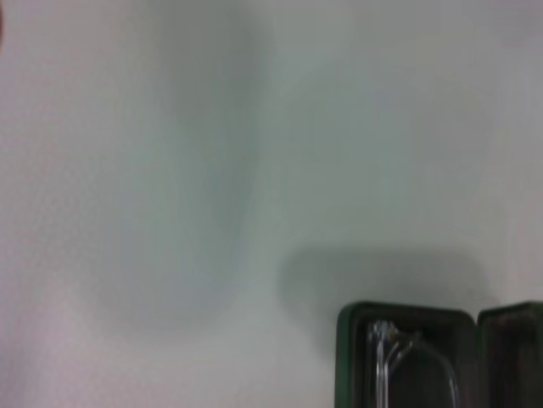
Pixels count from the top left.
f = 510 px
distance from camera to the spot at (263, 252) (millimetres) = 222
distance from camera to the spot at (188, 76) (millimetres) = 230
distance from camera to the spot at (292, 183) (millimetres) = 233
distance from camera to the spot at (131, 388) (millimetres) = 195
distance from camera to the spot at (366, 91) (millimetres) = 255
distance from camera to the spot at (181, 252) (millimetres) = 213
